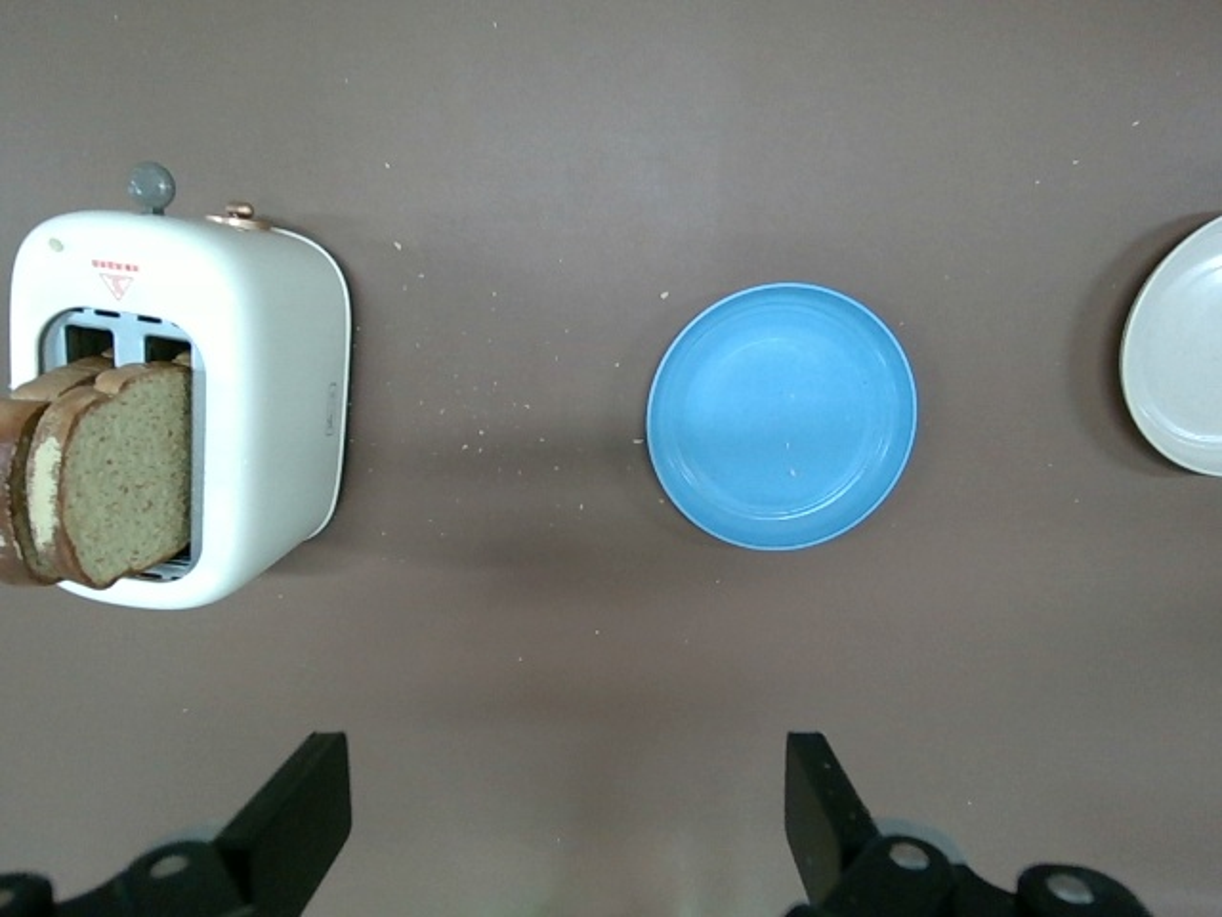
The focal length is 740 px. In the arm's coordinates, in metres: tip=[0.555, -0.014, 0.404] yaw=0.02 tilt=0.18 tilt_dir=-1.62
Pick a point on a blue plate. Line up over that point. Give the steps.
Blue plate: at (783, 396)
Where the gripper would land: (609, 406)
Offset right in the image ~ 0.131 m
Offset up in the image ~ 0.006 m
Image right, in the arm's axes = (cos(yaw), sin(yaw)) = (cos(0.02), sin(0.02)) = (1.000, 0.020)
Image up, in the arm's axes = (-sin(yaw), cos(yaw)) = (-0.020, 1.000)
Move = offset right * image right + offset up * image up = 0.131 * (1.000, 0.020) + 0.006 * (-0.020, 1.000) = (0.131, 0.009) m
Goal = tip + move = (0.555, -0.014) + (0.131, 0.009) = (0.686, -0.005) m
Length of the move = sqrt(0.131**2 + 0.009**2) = 0.131 m
Lined up before moving (within 0.02 m)? 0.131 >= 0.02, so no
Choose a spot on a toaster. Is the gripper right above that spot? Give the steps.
Toaster: at (231, 287)
Where the gripper would land: (609, 406)
Offset right in the image ~ -0.194 m
Offset up in the image ~ 0.097 m
Image right, in the arm's axes = (cos(yaw), sin(yaw)) = (cos(0.02), sin(0.02)) = (1.000, 0.020)
Image up, in the arm's axes = (-sin(yaw), cos(yaw)) = (-0.020, 1.000)
Move = offset right * image right + offset up * image up = -0.194 * (1.000, 0.020) + 0.097 * (-0.020, 1.000) = (-0.196, 0.093) m
Goal = tip + move = (0.555, -0.014) + (-0.196, 0.093) = (0.359, 0.079) m
Length of the move = sqrt((-0.196)**2 + 0.093**2) = 0.217 m
Lined up (within 0.02 m)? 0.217 >= 0.02, so no
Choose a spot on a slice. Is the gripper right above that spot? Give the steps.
Slice: at (107, 472)
Where the gripper would land: (609, 406)
Offset right in the image ~ -0.243 m
Offset up in the image ~ 0.011 m (measured in the arm's xy plane; from this camera angle, the point appears below the landing spot)
Image right, in the arm's axes = (cos(yaw), sin(yaw)) = (cos(0.02), sin(0.02)) = (1.000, 0.020)
Image up, in the arm's axes = (-sin(yaw), cos(yaw)) = (-0.020, 1.000)
Move = offset right * image right + offset up * image up = -0.243 * (1.000, 0.020) + 0.011 * (-0.020, 1.000) = (-0.243, 0.006) m
Goal = tip + move = (0.555, -0.014) + (-0.243, 0.006) = (0.312, -0.008) m
Length of the move = sqrt((-0.243)**2 + 0.006**2) = 0.243 m
Lined up (within 0.02 m)? 0.243 >= 0.02, so no
